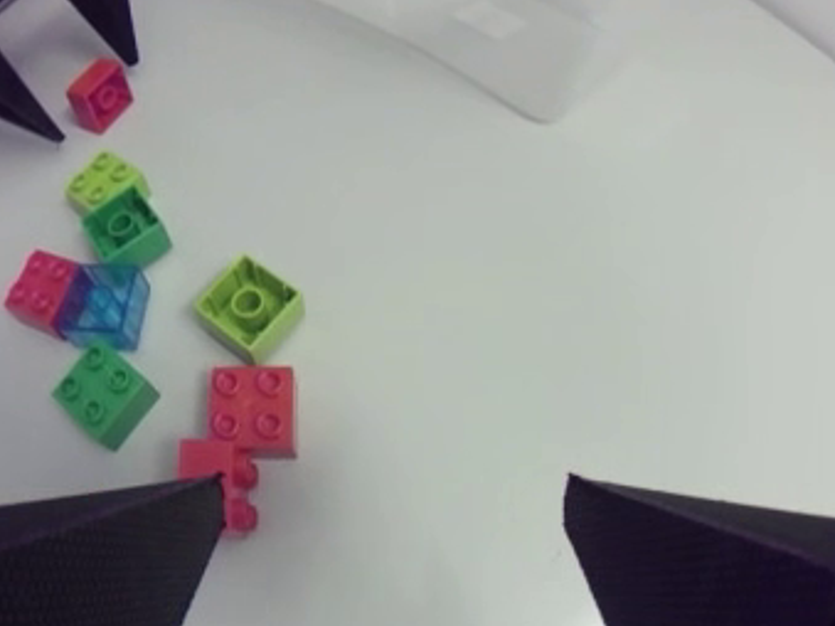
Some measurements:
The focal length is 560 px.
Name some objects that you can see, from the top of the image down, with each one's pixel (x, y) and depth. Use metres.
1. red toy brick: [102, 92]; 0.257 m
2. lime green toy brick: [107, 176]; 0.239 m
3. green toy brick: [126, 230]; 0.224 m
4. red toy brick: [45, 279]; 0.215 m
5. blue translucent toy brick: [107, 304]; 0.212 m
6. green toy brick: [250, 309]; 0.224 m
7. green toy brick: [102, 393]; 0.197 m
8. red toy brick: [250, 407]; 0.200 m
9. red toy brick: [237, 469]; 0.188 m

